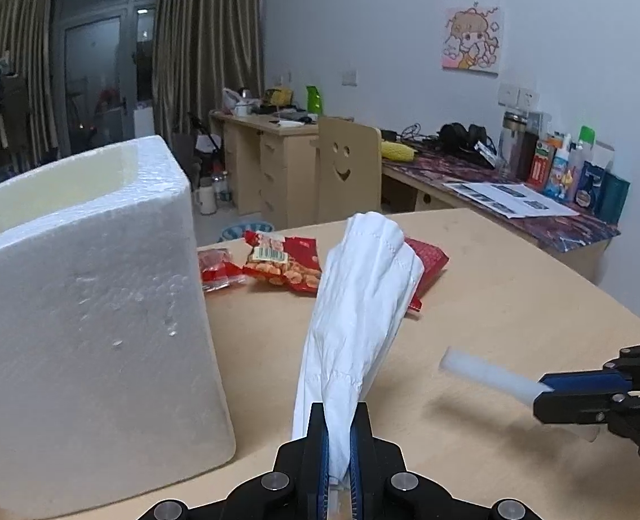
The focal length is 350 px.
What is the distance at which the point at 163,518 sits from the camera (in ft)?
0.180

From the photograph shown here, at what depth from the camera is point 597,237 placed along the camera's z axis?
2.022 ft

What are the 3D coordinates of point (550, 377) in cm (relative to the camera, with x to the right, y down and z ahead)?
(13.4, 6.3, 16.1)

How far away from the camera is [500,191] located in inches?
30.68

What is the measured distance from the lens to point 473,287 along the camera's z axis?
367 millimetres

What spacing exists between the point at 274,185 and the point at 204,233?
75.9cm

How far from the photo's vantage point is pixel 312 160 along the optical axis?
1.636 meters

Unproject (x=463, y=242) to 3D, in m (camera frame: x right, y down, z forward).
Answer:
(0.208, -0.031, 0.479)

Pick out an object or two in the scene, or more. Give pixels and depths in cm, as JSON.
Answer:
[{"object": "round wooden table", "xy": [503, 291], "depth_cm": 36.3}, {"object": "white styrofoam box", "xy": [52, 314], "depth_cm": 9.0}, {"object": "chair", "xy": [346, 172], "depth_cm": 100.8}, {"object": "white tissue pack", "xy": [363, 314], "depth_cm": 12.6}]

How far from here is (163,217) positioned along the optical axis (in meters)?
0.101

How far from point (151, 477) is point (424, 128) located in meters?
1.630

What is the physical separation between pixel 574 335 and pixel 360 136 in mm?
742

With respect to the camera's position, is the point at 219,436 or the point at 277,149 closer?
the point at 219,436

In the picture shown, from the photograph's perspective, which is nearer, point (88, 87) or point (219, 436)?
point (219, 436)

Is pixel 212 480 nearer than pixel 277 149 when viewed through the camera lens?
Yes

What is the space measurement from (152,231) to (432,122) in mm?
1572

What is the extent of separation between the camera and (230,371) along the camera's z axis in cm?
24.4

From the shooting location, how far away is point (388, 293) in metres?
0.138
